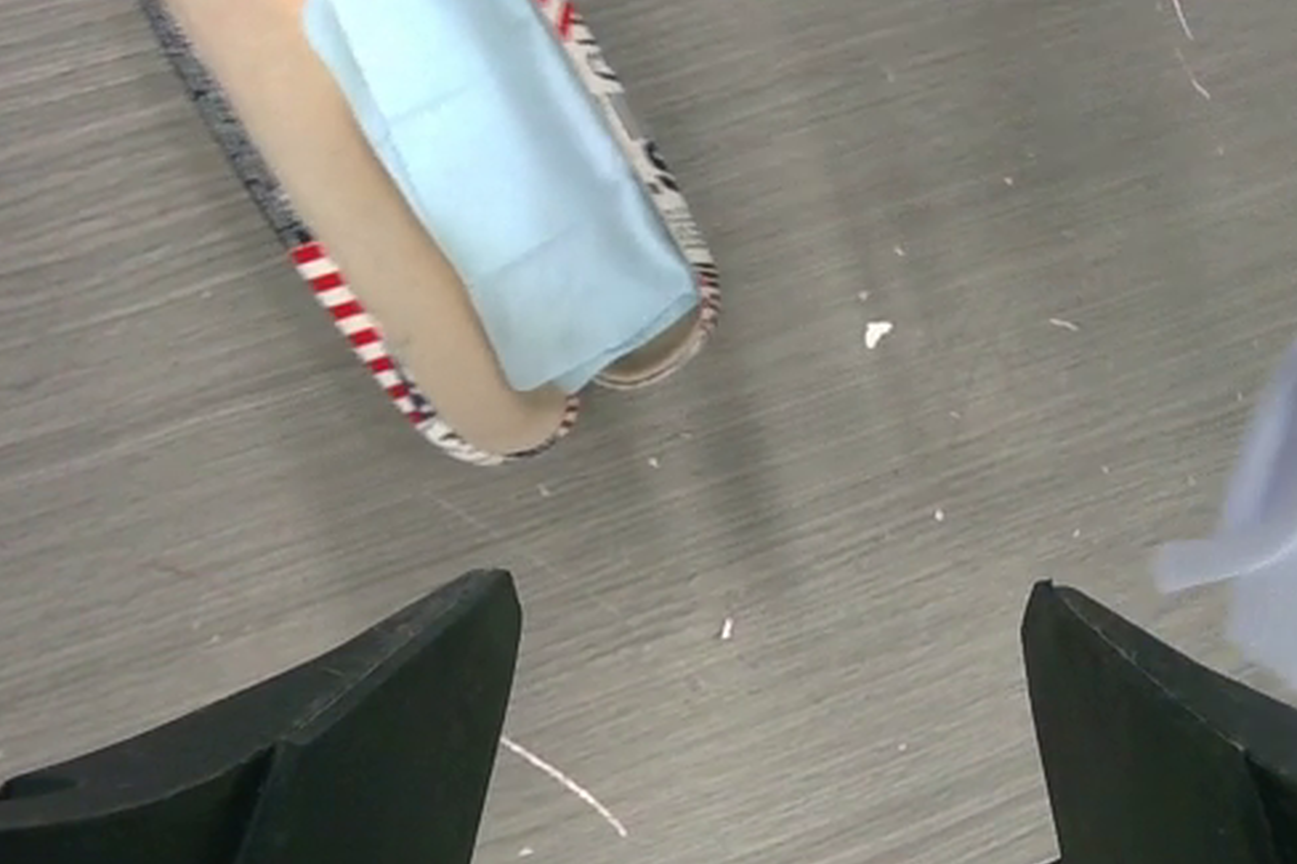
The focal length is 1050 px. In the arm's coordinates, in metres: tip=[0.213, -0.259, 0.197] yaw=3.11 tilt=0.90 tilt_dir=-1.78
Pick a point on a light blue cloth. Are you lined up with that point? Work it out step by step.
Light blue cloth: pixel (471, 105)
Where the gripper would land, going straight down: (648, 529)
Offset right in the image ≈ -0.053 m
Offset up in the image ≈ 0.121 m
Image right, in the arm's axes = (cos(yaw), sin(yaw)) = (cos(3.11), sin(3.11)) = (-1.000, 0.032)
Image up, in the arm's axes = (-sin(yaw), cos(yaw)) = (-0.032, -1.000)
Move = offset right * image right + offset up * image up = -0.053 * (-1.000, 0.032) + 0.121 * (-0.032, -1.000) = (0.049, -0.123) m
Target = tip + move = (0.213, -0.259) + (0.049, -0.123) = (0.262, -0.382) m
Distance to move = sqrt(0.049^2 + (-0.123)^2) = 0.132 m
Lined up (within 0.02 m)? 0.132 >= 0.02, so no
